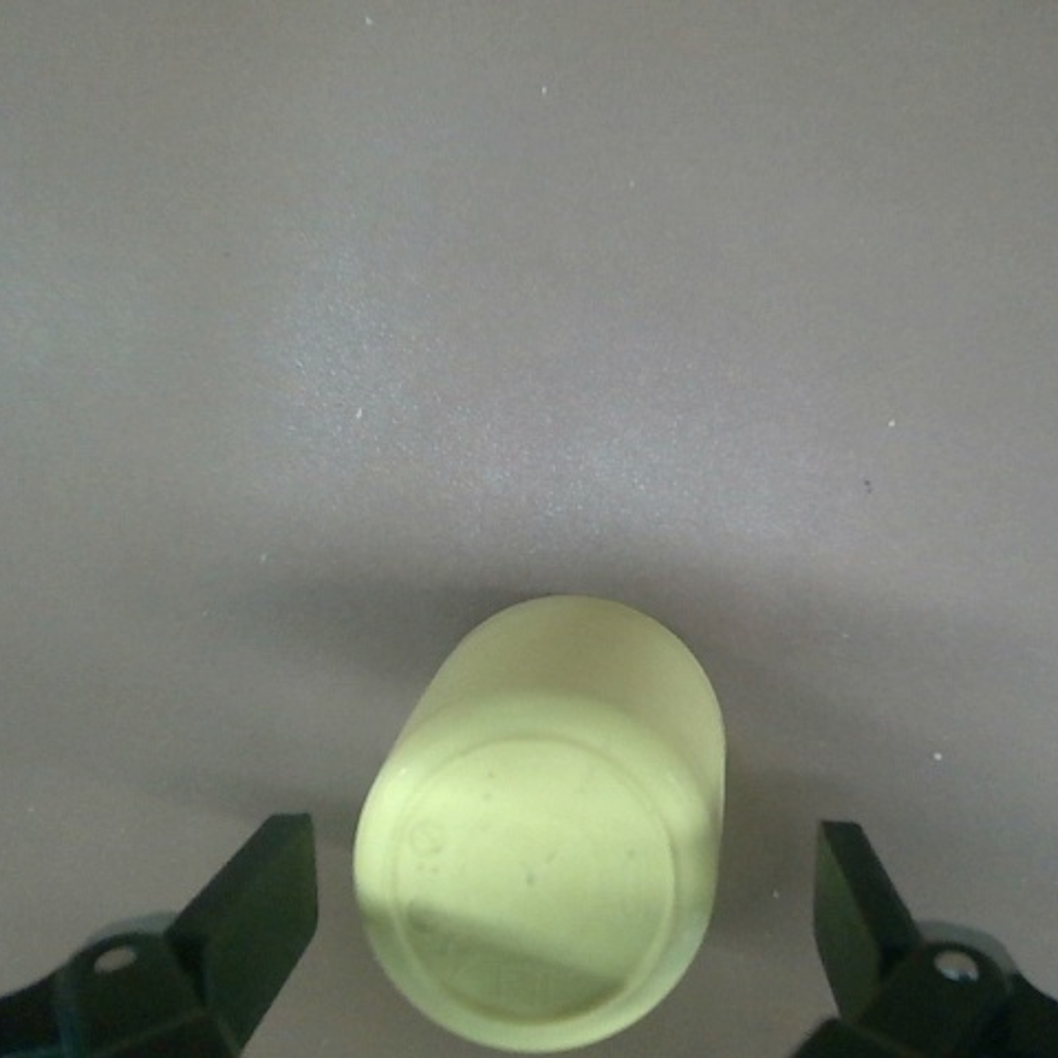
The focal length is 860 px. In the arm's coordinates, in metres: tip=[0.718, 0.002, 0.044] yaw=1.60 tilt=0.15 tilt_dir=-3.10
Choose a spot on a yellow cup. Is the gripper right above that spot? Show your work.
Yellow cup: pixel (545, 825)
Where the gripper would land: (573, 842)
Error right in the image ≈ -0.002 m
Error up in the image ≈ 0.016 m
Image right, in the arm's axes = (cos(yaw), sin(yaw)) = (cos(1.60), sin(1.60)) = (-0.029, 1.000)
Image up, in the arm's axes = (-sin(yaw), cos(yaw)) = (-1.000, -0.029)
Move = error right × image right + error up × image up = -0.002 × (-0.029, 1.000) + 0.016 × (-1.000, -0.029) = (-0.016, -0.002) m
New position = tip + move = (0.718, 0.002) + (-0.016, -0.002) = (0.702, 0.000) m
Distance to move = √((-0.016)² + (-0.002)²) = 0.016 m
Lined up (within 0.02 m)? 0.016 < 0.02, so yes
